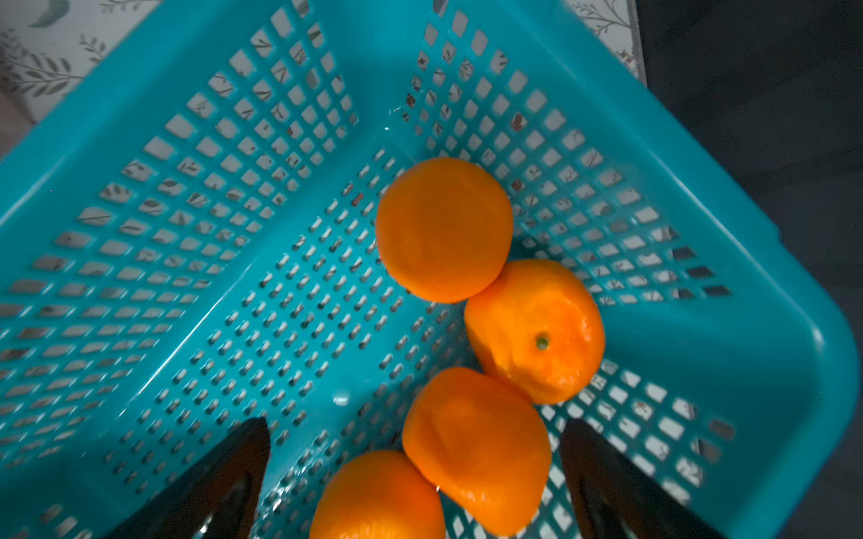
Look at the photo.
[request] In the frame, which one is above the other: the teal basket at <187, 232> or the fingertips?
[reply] In the frame, the teal basket at <187, 232> is above the fingertips.
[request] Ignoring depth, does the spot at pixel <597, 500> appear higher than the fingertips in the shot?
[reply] No.
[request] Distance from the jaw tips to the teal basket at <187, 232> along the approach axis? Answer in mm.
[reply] Close to 67 millimeters.
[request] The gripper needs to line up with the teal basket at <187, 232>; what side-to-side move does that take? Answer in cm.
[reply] It comes to 10.7 centimeters left.
